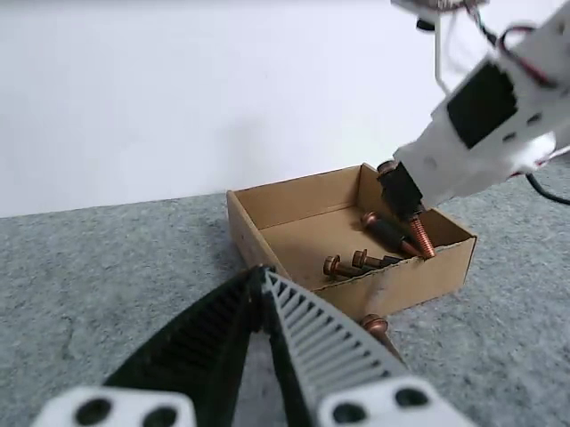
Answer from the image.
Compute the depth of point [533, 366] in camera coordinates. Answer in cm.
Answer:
25.6 cm
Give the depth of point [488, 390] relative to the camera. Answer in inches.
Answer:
9.5 in
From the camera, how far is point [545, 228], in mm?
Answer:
395 mm
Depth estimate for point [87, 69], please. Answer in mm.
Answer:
392 mm
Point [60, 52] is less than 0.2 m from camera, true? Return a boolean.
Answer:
false
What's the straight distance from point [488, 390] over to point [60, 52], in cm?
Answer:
44.6 cm
